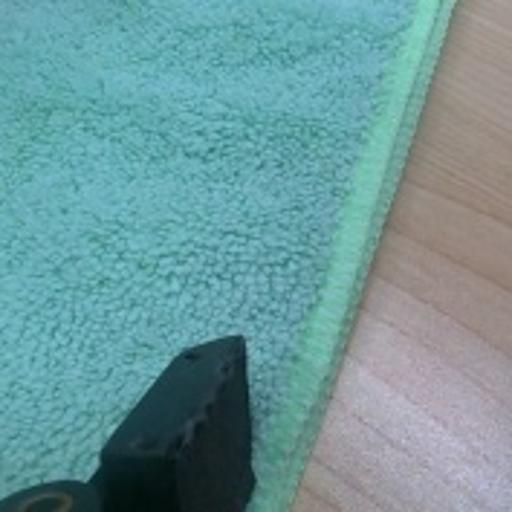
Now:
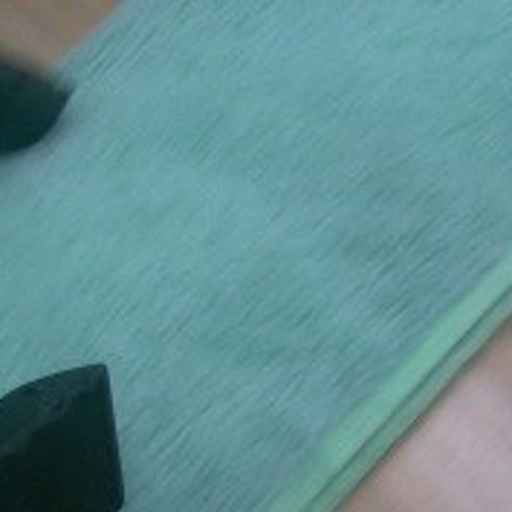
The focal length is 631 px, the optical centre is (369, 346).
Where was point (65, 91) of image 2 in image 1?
moved
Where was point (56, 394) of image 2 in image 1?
on the gripper
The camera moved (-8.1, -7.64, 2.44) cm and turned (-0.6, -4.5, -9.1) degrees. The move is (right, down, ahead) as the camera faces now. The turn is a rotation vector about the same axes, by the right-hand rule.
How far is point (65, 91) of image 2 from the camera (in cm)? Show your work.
Same point in image 1: it moved, so can't triangulate
Depth ≈ 14.7 cm
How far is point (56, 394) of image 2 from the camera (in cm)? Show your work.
Same point in image 1: it moves with the camera, so can't triangulate
Depth ≈ 7.3 cm
